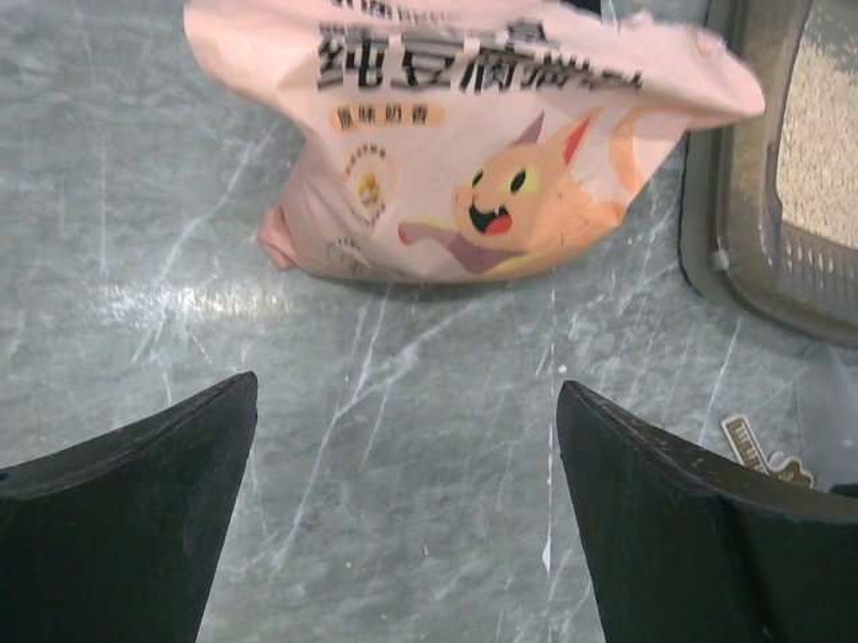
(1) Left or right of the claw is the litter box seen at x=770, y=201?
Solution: Right
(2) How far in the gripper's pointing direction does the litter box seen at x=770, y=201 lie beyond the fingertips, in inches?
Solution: 8.5 in
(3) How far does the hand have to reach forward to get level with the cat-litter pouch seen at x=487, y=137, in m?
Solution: 0.147 m
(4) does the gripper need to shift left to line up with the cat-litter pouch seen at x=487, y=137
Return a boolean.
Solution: False
